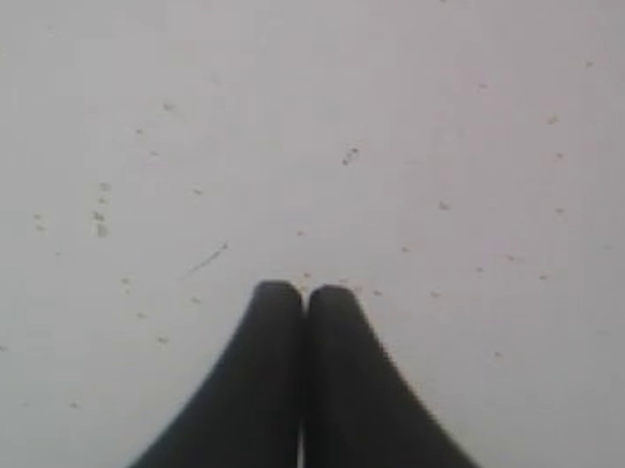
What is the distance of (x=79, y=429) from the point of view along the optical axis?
0.33 meters

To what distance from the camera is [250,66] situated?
336mm

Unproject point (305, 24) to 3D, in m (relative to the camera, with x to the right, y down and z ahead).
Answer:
(-0.003, -0.082, 0.337)

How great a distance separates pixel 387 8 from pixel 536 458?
0.18 metres

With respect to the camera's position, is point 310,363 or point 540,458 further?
point 540,458

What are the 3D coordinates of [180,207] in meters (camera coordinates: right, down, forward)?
(-0.050, -0.010, 0.334)

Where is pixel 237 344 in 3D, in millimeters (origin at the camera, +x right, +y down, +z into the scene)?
(-9, 13, 103)

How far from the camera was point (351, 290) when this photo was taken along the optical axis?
333mm

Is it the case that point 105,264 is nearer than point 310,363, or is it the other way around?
point 310,363

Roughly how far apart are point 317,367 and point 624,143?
0.884 feet

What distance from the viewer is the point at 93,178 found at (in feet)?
1.10

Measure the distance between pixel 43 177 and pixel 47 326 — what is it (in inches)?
2.20

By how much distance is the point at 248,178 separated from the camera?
335mm

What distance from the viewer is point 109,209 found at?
13.14 inches

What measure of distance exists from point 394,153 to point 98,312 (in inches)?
4.96

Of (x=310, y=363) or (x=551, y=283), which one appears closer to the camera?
(x=310, y=363)

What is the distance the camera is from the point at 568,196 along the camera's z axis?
33.5 cm

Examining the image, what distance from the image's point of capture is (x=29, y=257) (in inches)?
13.10

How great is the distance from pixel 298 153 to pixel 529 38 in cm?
10.1

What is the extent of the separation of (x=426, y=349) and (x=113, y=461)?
121 millimetres

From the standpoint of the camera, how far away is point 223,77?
0.34 meters
